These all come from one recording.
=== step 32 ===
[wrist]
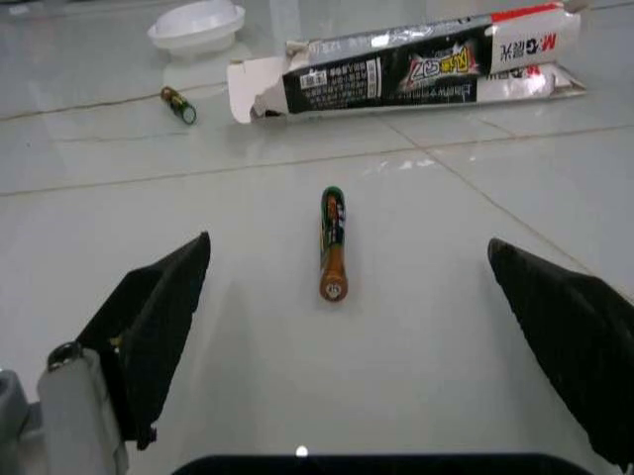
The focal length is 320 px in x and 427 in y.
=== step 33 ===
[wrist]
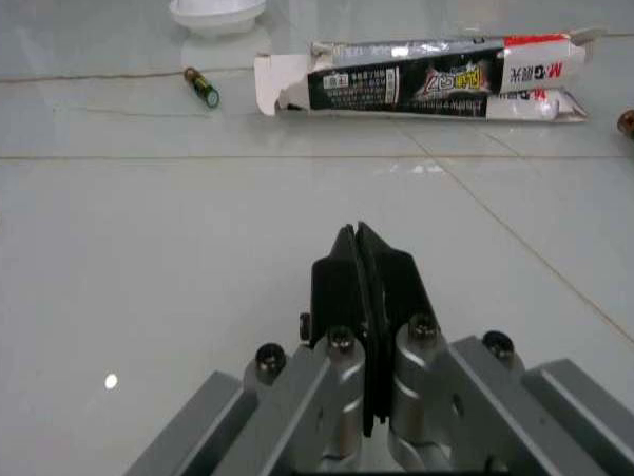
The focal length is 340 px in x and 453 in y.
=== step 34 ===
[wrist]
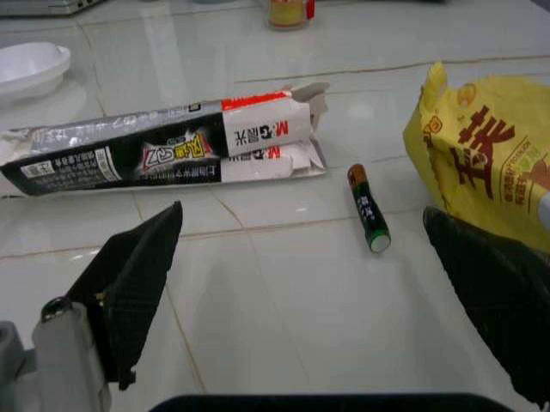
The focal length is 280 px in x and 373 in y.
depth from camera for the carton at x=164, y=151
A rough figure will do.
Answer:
6in.
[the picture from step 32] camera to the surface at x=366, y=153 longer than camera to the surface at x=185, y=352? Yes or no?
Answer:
Yes.
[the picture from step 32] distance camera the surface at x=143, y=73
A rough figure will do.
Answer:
12in.
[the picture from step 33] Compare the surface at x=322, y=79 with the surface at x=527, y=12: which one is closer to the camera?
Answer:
The surface at x=322, y=79.
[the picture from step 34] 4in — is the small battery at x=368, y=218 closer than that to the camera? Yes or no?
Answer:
No.
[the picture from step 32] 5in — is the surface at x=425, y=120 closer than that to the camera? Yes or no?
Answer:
No.
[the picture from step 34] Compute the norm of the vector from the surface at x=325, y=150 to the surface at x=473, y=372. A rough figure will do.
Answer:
5in.
